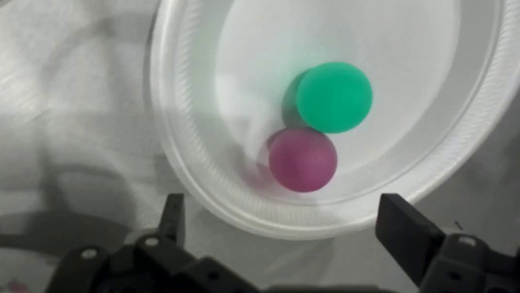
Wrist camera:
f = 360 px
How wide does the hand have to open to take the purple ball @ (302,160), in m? Approx. 0.039 m
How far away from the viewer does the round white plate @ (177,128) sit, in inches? Approx. 7.6 in
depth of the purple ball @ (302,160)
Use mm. Approx. 203 mm
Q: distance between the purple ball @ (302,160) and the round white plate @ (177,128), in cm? Approx. 7.3 cm
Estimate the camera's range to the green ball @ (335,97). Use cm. Approx. 19.8 cm
